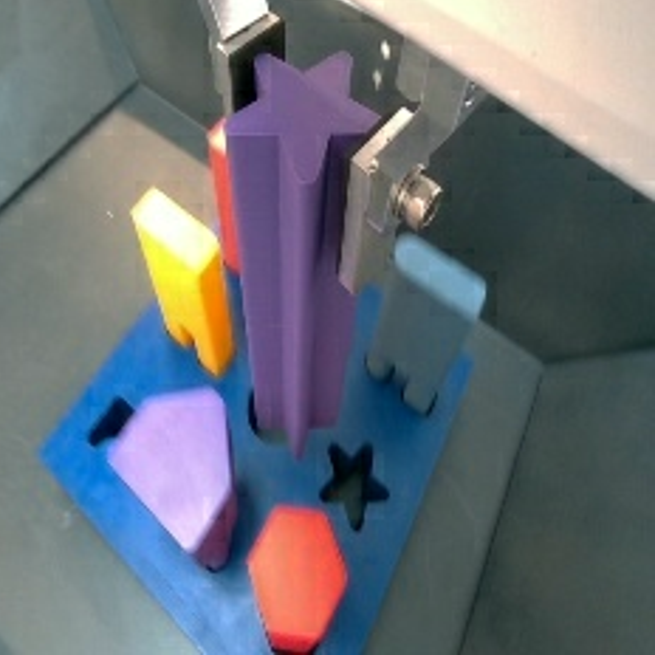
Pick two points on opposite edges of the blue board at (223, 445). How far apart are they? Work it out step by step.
Physical span ~ 24.0 cm
Edges: (86, 392), (415, 521)
Span in pixels = sqrt((415 - 86)**2 + (521 - 392)**2) = 353 px
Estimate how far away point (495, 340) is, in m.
0.40
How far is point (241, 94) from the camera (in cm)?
13.8
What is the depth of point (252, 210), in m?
0.13
